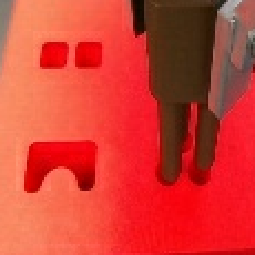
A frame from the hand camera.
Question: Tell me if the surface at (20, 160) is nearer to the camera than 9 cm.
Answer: nope

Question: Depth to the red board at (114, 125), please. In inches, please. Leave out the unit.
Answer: 9.0

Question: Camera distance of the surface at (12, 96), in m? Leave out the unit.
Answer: 0.241

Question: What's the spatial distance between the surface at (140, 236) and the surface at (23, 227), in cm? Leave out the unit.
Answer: 6.6

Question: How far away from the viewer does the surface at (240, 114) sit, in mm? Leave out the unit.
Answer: 231

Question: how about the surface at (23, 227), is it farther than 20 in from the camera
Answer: nope

